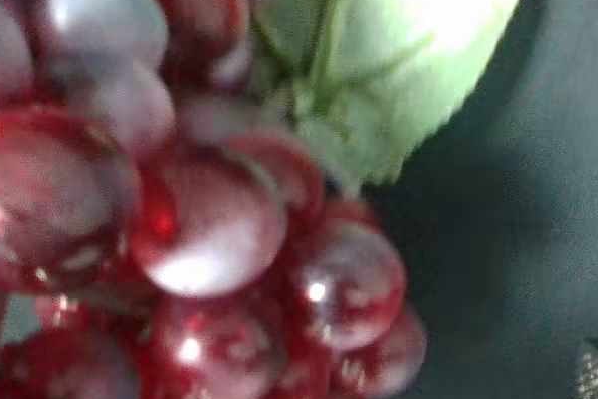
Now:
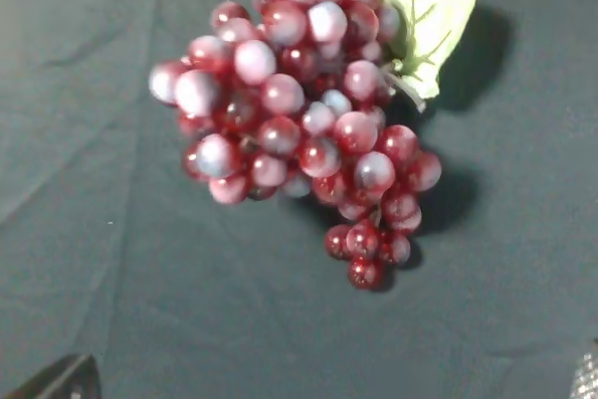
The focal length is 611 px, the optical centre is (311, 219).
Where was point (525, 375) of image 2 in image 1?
out of view
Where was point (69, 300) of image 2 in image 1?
out of view
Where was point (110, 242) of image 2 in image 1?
out of view
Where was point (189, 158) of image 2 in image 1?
out of view
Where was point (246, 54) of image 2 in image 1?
out of view
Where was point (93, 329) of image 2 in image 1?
out of view
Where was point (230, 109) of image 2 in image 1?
out of view
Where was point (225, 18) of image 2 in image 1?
out of view
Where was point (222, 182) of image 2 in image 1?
out of view
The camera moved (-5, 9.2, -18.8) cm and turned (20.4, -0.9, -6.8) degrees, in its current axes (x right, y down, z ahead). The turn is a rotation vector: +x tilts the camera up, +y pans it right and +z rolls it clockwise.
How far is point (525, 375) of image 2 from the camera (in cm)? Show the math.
Same point in image 1: out of view, so can't triangulate
Depth ≈ 33.1 cm
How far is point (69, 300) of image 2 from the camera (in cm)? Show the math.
Same point in image 1: out of view, so can't triangulate
Depth ≈ 38.4 cm
